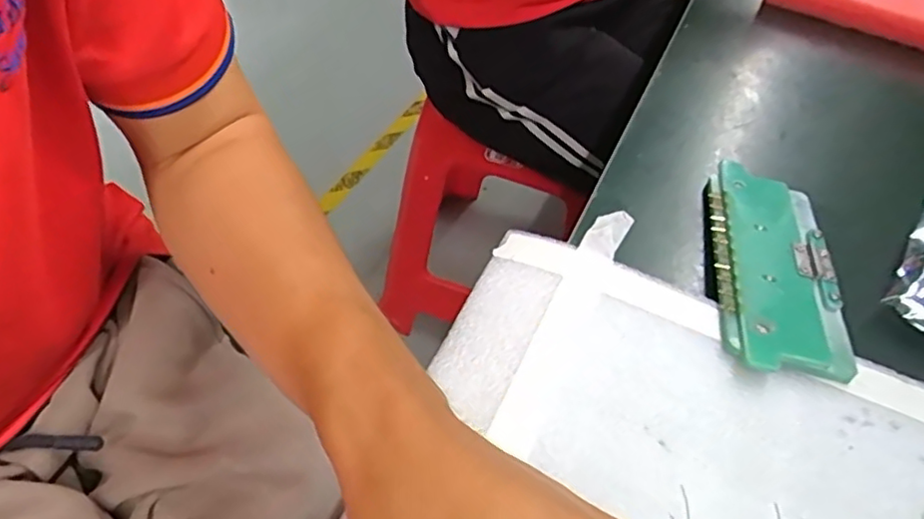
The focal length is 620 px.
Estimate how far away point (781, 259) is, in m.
0.334
